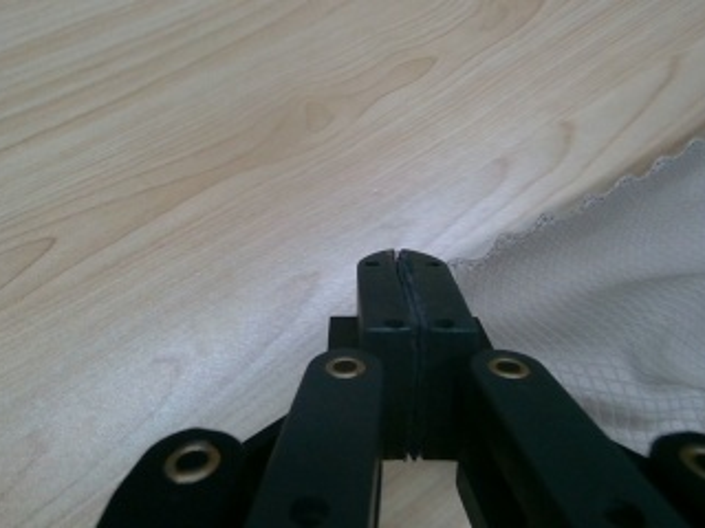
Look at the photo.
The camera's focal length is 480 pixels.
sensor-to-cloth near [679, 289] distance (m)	0.15
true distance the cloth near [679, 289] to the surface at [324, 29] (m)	0.17
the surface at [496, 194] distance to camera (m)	0.17
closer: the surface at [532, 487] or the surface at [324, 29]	surface at [532, 487]
